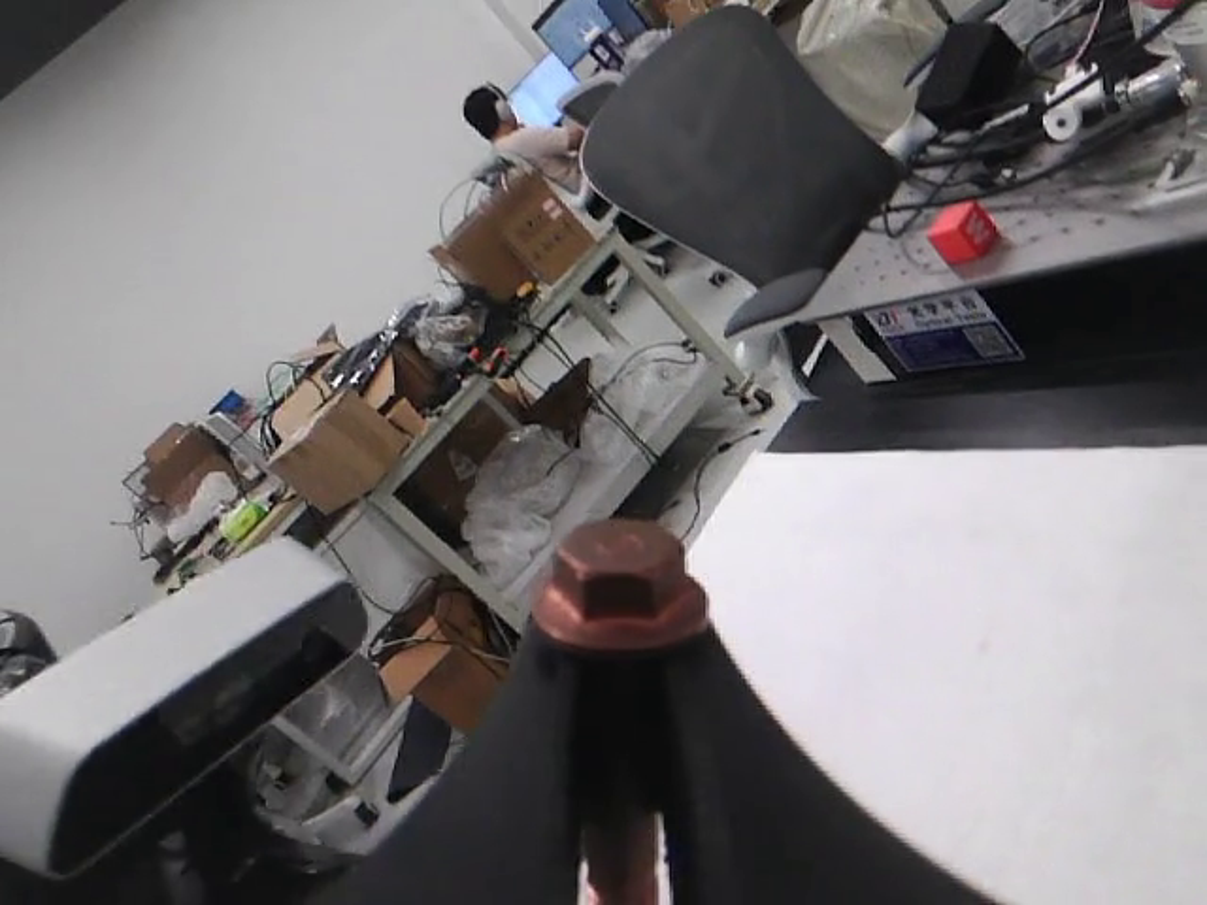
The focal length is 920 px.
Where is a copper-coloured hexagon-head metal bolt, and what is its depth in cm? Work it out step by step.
Location: (623, 592)
Edges: (547, 585), (698, 585)
Size in pixels = 698 - 547 = 151 px
True size ≈ 1.8 cm
Depth = focal length × true size / size in pixels = 920 × 1.8 / 151 = 11.0 cm
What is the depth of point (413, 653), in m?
2.797
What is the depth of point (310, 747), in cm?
326.4
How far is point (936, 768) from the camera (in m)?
0.438
